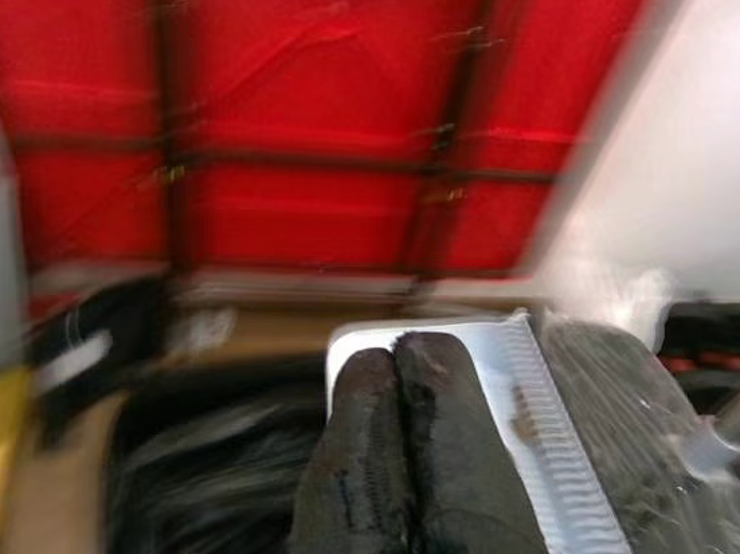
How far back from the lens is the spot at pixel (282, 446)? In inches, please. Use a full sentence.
The spot at pixel (282, 446) lies at roughly 24.0 in from the camera.

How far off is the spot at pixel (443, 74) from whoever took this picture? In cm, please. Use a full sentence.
The spot at pixel (443, 74) appears at a camera distance of 71.9 cm.

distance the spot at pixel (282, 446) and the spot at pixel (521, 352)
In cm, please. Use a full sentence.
Measured in 3D, the distance from the spot at pixel (282, 446) to the spot at pixel (521, 352) is 32.6 cm.

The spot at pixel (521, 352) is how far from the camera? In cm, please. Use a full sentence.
Along the camera's viewing axis, the spot at pixel (521, 352) is 39.6 cm out.

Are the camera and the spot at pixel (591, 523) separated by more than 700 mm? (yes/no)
no

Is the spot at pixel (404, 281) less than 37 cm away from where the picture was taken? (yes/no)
no

